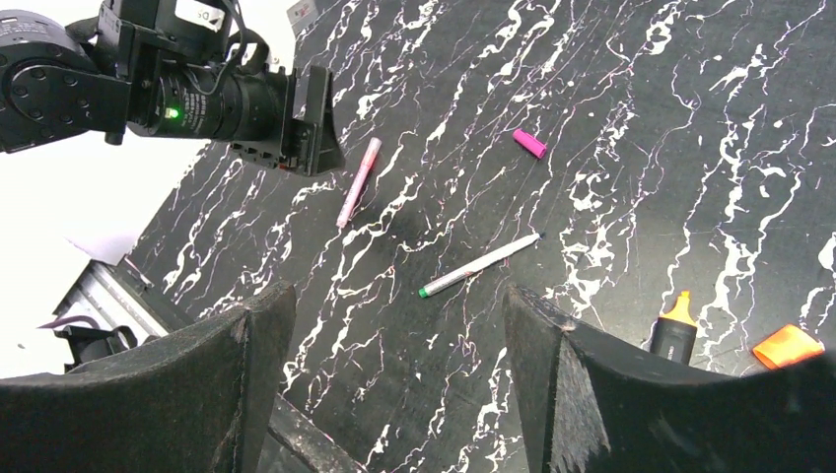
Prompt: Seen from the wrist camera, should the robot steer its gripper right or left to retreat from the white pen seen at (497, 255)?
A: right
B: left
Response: B: left

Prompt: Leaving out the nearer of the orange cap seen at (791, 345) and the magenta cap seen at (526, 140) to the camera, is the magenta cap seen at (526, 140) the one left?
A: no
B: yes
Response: B: yes

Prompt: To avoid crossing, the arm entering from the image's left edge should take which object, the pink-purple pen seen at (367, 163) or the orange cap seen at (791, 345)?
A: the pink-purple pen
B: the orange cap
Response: A: the pink-purple pen

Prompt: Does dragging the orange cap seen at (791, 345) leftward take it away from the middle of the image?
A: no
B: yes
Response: A: no

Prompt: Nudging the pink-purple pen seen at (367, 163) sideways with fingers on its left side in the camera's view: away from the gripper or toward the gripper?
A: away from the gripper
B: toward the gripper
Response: B: toward the gripper

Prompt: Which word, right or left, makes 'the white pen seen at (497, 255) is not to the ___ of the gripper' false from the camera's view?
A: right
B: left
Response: A: right

